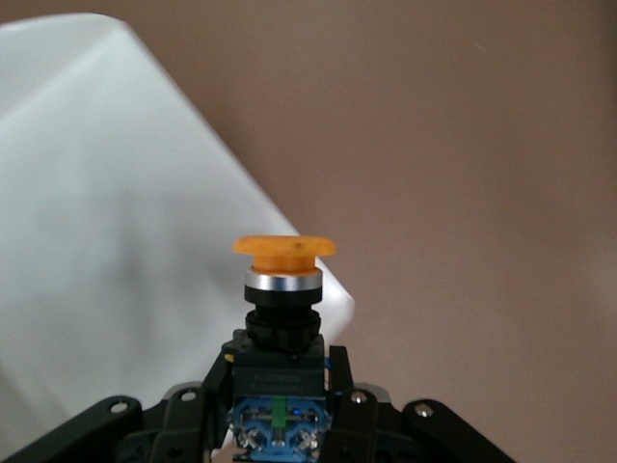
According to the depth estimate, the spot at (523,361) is 16 inches from the camera.
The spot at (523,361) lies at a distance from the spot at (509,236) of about 6 inches.
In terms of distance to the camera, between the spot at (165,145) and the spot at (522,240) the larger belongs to the spot at (522,240).
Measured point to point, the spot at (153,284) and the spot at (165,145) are 4 inches apart.
